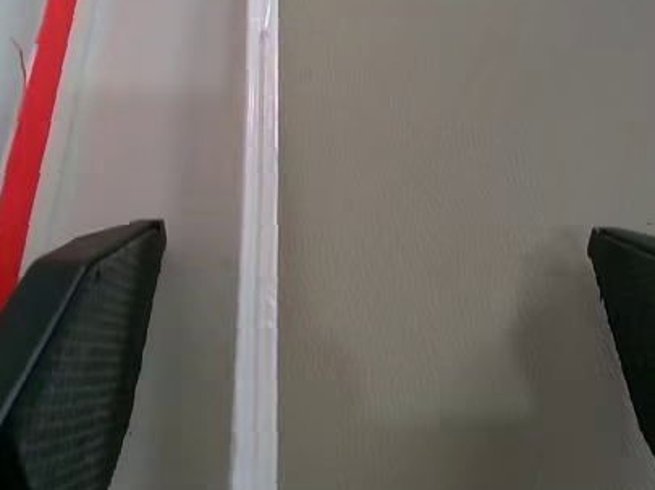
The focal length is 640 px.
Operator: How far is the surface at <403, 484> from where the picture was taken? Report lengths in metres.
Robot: 0.090m.
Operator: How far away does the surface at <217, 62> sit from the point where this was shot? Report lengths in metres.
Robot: 0.121m.
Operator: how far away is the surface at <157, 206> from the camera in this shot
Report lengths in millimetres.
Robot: 109mm.
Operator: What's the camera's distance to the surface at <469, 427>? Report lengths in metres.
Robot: 0.093m.
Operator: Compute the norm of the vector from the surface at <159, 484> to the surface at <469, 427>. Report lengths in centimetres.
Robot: 4.4cm.
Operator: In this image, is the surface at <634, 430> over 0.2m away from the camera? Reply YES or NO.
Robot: NO.
